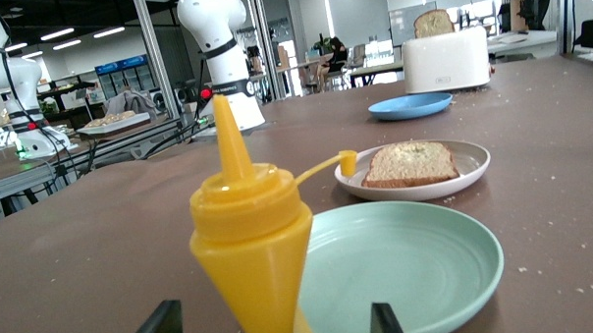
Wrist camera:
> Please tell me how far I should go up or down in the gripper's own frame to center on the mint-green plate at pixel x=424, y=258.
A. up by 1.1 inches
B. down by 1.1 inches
B.
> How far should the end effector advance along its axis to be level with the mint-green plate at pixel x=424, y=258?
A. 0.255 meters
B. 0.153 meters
B.
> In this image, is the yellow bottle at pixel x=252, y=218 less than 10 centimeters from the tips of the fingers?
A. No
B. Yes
B.
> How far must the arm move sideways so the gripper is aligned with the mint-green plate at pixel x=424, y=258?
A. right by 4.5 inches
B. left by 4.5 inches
A.
